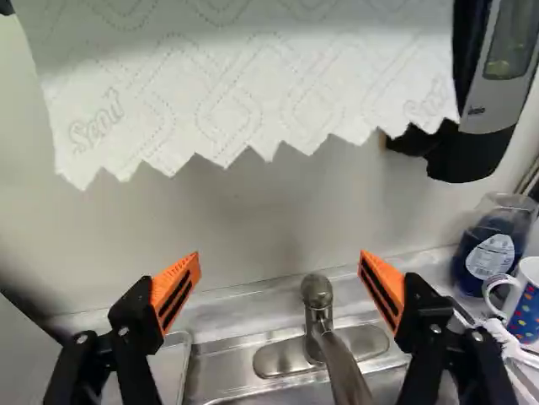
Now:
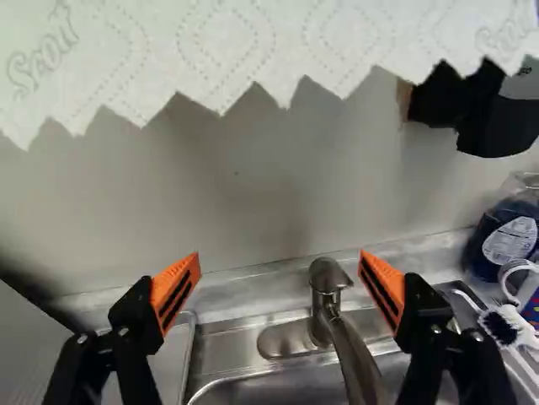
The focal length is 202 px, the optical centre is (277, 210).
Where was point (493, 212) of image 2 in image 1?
[472, 230]
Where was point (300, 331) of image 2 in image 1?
[296, 348]
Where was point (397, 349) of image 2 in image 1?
[389, 365]
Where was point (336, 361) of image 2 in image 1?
[328, 379]
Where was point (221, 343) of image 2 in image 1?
[216, 364]
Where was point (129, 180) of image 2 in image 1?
[135, 203]
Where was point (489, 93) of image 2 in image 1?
[449, 129]
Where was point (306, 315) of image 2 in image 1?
[301, 332]
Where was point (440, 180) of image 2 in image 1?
[420, 201]
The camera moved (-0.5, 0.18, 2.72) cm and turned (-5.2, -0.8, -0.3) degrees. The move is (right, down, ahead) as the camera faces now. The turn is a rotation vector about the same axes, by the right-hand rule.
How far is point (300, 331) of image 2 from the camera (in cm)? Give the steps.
In image 1: (296, 348)
Lens distortion: small
With the camera's turn undone = (296, 348) rotated by (5.2, 0.8, 0.3) degrees = (297, 323)
Disparity in y = 323 − 331 = -8 px, too small to triangulate
Depth ≈ 38.2 cm
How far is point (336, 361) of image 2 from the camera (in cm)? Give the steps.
In image 1: (328, 379)
Lens distortion: small
With the camera's turn undone = (328, 379) rotated by (5.2, 0.8, 0.3) degrees = (327, 351)
Disparity in y = 351 − 361 = -10 px
Pixels from centre = 351 − 210 = 141 px
Depth = (focal length × move down − pixels from centre × move ahead) / disparity = (202 × 0.18 − 141 × 2.72) / (-10) = (36.36 − 383.52) / (-10) = -347.16 / (-10) = 34.7 cm
